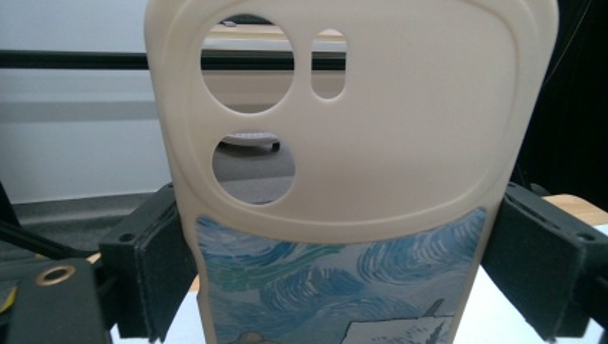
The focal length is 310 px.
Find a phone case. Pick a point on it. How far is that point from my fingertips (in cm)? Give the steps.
Where the fingertips would meet: at (331, 192), depth ≈ 11.4 cm
Phone case: at (344, 188), depth ≈ 6.7 cm
Ahead = object depth - fingertip depth = 6.7 - 11.4 = -4.7 cm
Right of the fingertips ≈ -0.1 cm
Down from the fingertips ≈ -0.4 cm
Total distance = √(ahead² + right² + down²) = √((-4.7)² + (-0.1)² + (-0.4)²) = 4.7 cm
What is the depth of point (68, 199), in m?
1.28
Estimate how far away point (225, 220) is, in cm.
6.9
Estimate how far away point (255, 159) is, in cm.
182.9
